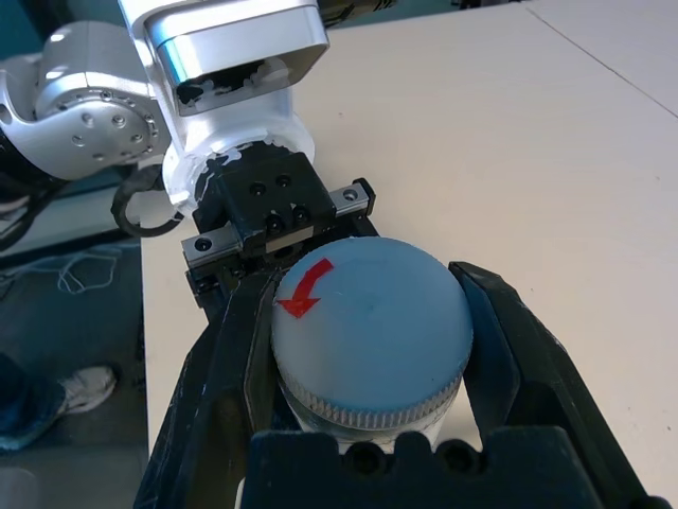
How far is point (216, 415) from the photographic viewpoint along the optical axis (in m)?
0.075

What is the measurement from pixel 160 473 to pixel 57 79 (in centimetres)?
17.9

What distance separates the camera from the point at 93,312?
1107mm

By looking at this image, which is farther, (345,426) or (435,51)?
(435,51)

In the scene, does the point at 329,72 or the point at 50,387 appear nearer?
the point at 329,72

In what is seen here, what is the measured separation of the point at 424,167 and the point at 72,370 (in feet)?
3.291

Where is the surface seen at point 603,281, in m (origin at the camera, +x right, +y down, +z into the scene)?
(0.225, 0.023, 0.347)

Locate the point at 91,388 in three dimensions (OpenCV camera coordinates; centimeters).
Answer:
(-56.6, 31.7, 97.2)

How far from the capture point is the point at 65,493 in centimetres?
38.1

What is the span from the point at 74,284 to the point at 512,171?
1156mm

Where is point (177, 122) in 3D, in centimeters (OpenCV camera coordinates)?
(-6.0, -5.1, 16.2)

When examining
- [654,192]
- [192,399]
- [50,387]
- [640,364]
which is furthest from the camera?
[50,387]

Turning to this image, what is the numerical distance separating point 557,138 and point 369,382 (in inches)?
18.97

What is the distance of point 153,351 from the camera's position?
0.996 feet

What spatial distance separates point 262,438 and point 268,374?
3.3 centimetres

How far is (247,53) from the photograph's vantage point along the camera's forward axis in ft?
0.444

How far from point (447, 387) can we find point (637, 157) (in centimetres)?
48.9

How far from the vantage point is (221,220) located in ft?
0.532

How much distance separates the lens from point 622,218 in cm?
39.2

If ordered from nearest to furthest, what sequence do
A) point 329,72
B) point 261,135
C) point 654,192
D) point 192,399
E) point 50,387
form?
point 192,399 → point 261,135 → point 654,192 → point 329,72 → point 50,387

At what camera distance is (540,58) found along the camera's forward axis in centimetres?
59.5

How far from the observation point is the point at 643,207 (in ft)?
1.318

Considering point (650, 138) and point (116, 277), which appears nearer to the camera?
point (650, 138)
